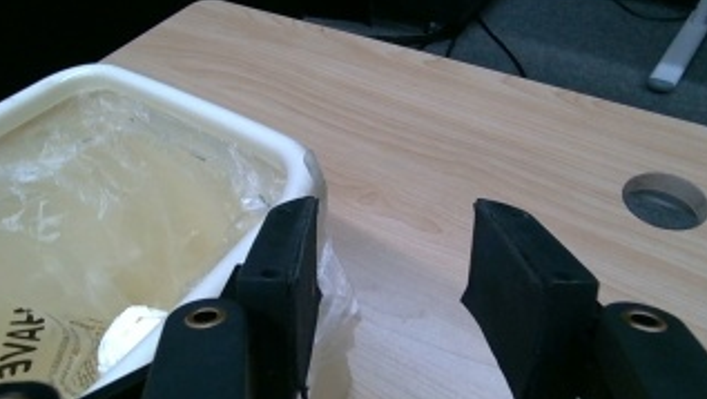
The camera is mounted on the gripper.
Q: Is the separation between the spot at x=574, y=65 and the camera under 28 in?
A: No.
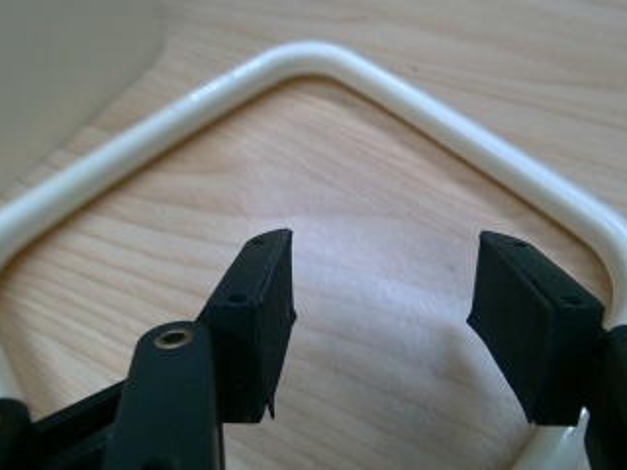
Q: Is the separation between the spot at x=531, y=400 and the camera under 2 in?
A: No.
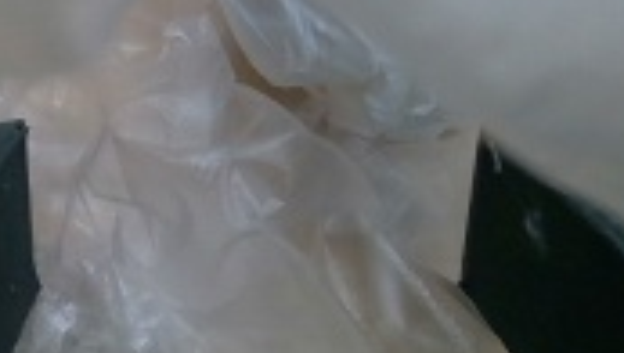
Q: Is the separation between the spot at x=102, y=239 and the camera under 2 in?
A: No.
